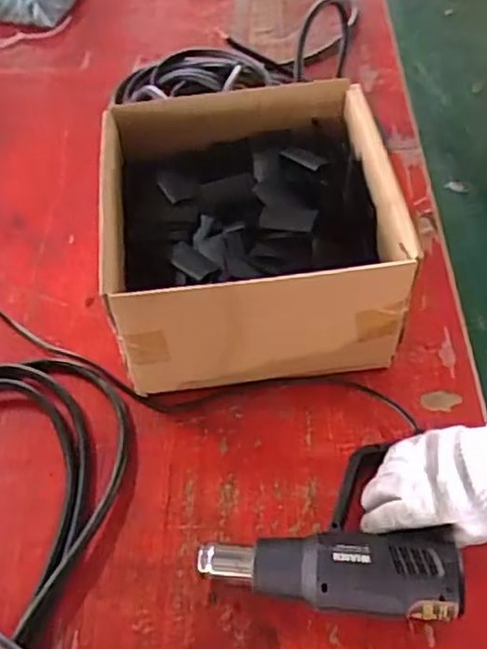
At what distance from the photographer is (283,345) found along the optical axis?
0.70 m

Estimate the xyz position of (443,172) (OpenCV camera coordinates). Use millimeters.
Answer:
(663, -501, 2263)

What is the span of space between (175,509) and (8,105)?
2.563 ft

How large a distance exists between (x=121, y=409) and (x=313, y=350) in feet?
0.74

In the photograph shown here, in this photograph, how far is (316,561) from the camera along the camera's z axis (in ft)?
1.91

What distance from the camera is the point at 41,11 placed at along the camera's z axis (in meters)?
1.16

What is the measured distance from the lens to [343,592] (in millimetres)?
581

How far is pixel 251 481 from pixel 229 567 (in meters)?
0.11

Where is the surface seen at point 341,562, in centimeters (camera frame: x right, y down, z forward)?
(8.5, 20.8, 58.4)

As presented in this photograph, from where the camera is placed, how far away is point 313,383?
0.78 meters

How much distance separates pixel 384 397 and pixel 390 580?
23.8 centimetres

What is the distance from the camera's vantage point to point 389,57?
1189 mm

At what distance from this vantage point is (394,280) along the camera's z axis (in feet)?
2.18

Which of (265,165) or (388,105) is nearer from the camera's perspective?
(265,165)

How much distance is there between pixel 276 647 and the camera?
2.004ft

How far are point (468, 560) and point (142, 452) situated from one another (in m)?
0.35

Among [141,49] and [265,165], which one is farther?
[141,49]

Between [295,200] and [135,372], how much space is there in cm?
27.7

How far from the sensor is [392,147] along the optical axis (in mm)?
1023

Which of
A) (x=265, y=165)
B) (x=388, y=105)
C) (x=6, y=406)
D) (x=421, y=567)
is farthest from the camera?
(x=388, y=105)

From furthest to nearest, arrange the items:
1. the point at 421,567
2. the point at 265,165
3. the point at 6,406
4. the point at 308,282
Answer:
the point at 265,165 > the point at 6,406 > the point at 308,282 > the point at 421,567

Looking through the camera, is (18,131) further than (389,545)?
Yes

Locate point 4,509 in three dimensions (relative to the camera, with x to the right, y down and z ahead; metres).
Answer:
(-0.250, 0.194, 0.692)
